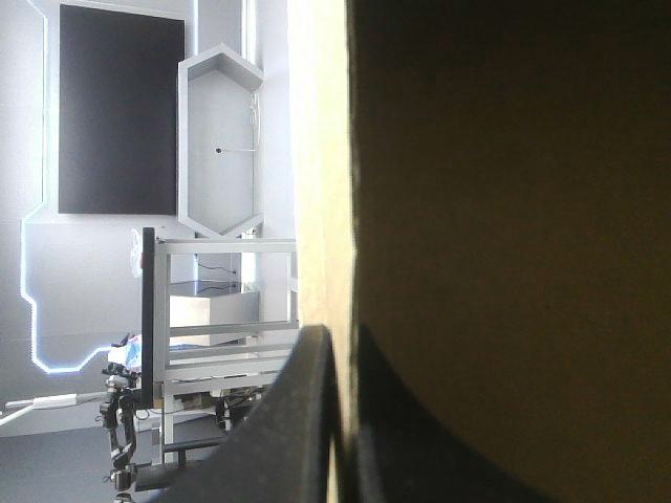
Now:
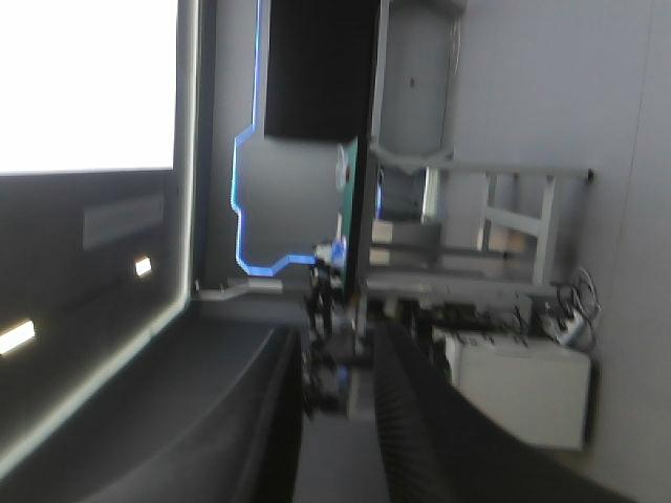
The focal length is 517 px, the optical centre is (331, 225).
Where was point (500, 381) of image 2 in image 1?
hidden
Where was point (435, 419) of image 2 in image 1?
on the gripper
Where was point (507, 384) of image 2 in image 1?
hidden
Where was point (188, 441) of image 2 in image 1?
on the gripper
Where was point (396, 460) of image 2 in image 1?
on the gripper
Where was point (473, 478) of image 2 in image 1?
on the gripper
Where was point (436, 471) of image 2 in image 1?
on the gripper
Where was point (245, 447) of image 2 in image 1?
on the gripper
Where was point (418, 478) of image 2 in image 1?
on the gripper
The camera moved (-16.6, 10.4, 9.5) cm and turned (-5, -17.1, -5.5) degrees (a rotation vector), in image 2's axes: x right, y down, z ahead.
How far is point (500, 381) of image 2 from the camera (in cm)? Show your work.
Match in image 1: hidden, so can't triangulate
Estimated depth ≈ 129.7 cm
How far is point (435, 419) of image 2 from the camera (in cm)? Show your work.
Match in image 1: it moves with the camera, so can't triangulate
Estimated depth ≈ 7.7 cm
